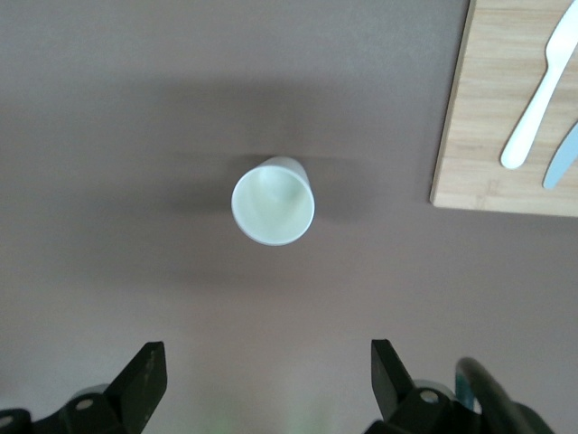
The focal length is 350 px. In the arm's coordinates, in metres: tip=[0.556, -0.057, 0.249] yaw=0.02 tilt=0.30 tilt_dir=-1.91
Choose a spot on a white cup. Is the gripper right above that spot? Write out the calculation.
White cup: pixel (282, 180)
Where the gripper would land: (302, 187)
Error right in the image ≈ -0.022 m
Error up in the image ≈ 0.007 m
Image right, in the arm's axes = (cos(yaw), sin(yaw)) = (cos(0.02), sin(0.02)) = (1.000, 0.020)
Image up, in the arm's axes = (-sin(yaw), cos(yaw)) = (-0.020, 1.000)
Move = error right × image right + error up × image up = -0.022 × (1.000, 0.020) + 0.007 × (-0.020, 1.000) = (-0.022, 0.007) m
Target = tip + move = (0.556, -0.057) + (-0.022, 0.007) = (0.534, -0.050) m
Length of the move = √((-0.022)² + 0.007²) = 0.023 m
Lined up (within 0.02 m)? 0.023 ≥ 0.02, so no
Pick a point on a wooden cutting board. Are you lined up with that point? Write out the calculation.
Wooden cutting board: pixel (500, 70)
Where the gripper would land: (302, 187)
Error right in the image ≈ 0.183 m
Error up in the image ≈ 0.119 m
Image right, in the arm's axes = (cos(yaw), sin(yaw)) = (cos(0.02), sin(0.02)) = (1.000, 0.020)
Image up, in the arm's axes = (-sin(yaw), cos(yaw)) = (-0.020, 1.000)
Move = error right × image right + error up × image up = 0.183 × (1.000, 0.020) + 0.119 × (-0.020, 1.000) = (0.181, 0.123) m
Target = tip + move = (0.556, -0.057) + (0.181, 0.123) = (0.737, 0.066) m
Length of the move = √(0.181² + 0.123²) = 0.219 m
Lined up (within 0.02 m)? 0.219 ≥ 0.02, so no
